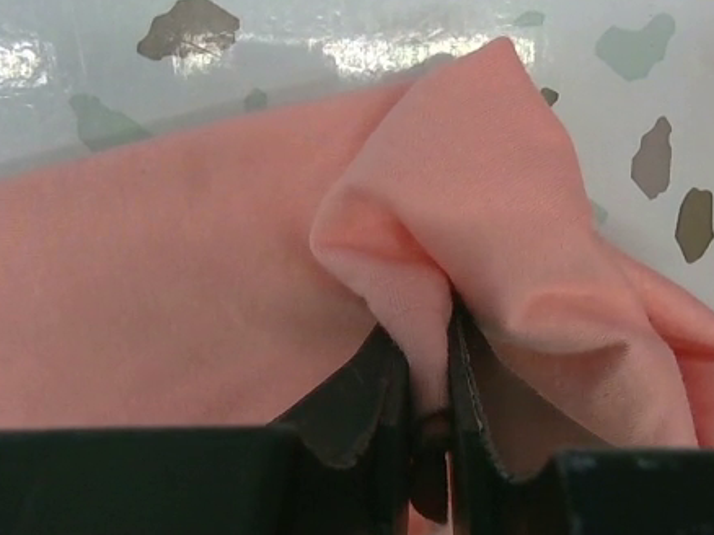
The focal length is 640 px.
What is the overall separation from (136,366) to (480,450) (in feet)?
0.342

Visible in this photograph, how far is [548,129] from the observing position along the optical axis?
0.148 meters

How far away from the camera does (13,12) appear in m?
0.134

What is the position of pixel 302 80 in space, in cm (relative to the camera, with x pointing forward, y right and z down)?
(14.3, -1.2, -4.1)

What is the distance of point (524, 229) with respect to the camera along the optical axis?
148mm

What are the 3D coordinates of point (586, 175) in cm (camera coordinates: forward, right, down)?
(15.7, 5.8, -2.3)

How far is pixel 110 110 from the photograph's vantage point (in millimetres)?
140

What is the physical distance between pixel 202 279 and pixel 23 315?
0.123ft

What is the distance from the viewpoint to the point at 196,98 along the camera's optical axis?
142 mm

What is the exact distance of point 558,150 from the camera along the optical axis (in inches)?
5.87

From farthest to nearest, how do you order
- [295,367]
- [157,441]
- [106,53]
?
[295,367] → [106,53] → [157,441]

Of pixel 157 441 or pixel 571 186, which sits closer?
pixel 157 441

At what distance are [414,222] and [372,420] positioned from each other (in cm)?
6.7

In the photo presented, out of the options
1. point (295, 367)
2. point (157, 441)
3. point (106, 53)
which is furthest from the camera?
point (295, 367)

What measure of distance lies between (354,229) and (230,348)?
41 millimetres

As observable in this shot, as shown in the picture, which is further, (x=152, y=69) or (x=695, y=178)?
(x=695, y=178)

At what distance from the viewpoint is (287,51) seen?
0.141 metres

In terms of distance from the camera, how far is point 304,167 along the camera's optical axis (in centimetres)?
14.6

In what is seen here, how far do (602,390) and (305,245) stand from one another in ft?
0.263

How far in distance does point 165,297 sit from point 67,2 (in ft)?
0.210

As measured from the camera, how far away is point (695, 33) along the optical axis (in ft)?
0.499

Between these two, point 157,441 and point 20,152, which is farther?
point 20,152

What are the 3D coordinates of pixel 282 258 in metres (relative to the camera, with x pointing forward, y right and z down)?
(0.150, -0.017, -0.002)
